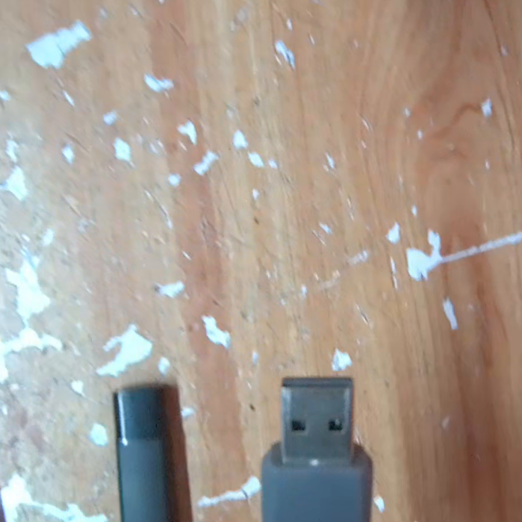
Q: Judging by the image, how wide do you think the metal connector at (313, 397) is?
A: 12mm
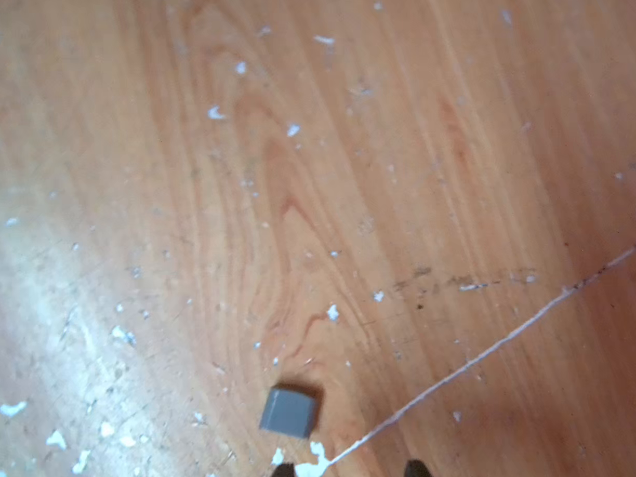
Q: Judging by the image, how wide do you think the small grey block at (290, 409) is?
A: 19mm
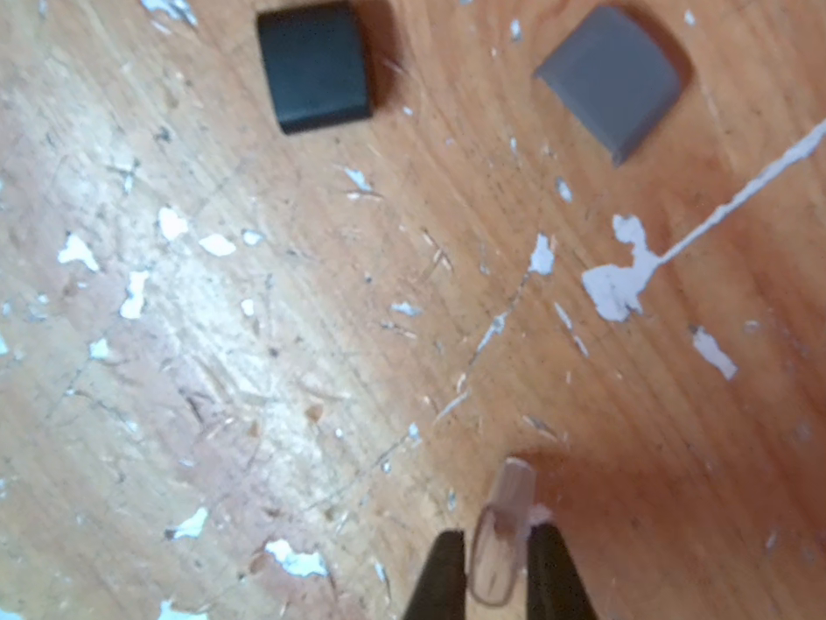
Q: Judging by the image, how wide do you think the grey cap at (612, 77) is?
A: 18mm
